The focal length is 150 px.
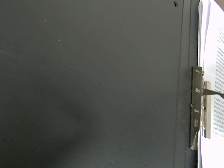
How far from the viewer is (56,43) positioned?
0.391 feet

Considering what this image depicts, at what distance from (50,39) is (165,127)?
147 millimetres

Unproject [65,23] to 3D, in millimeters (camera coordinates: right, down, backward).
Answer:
(-40, -47, -128)

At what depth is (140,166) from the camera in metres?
0.156

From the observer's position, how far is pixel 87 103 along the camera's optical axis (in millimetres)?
128

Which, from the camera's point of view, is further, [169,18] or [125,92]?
[169,18]

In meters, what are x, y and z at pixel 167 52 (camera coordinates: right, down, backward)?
(0.061, -0.034, -0.210)

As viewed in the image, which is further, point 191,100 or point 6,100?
point 191,100

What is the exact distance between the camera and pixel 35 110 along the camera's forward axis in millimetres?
100

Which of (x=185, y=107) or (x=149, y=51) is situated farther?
(x=185, y=107)

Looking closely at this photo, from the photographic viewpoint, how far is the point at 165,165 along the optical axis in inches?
7.00

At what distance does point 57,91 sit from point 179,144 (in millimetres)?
157

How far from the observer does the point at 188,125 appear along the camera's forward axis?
21.5 centimetres

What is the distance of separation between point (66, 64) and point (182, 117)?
0.155 meters

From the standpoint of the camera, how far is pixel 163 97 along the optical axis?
0.629 feet

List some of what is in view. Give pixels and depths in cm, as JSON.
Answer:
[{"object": "metal clip", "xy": [197, 105], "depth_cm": 22.6}]

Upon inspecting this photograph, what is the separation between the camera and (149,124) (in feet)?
0.562

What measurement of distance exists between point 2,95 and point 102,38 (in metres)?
0.100
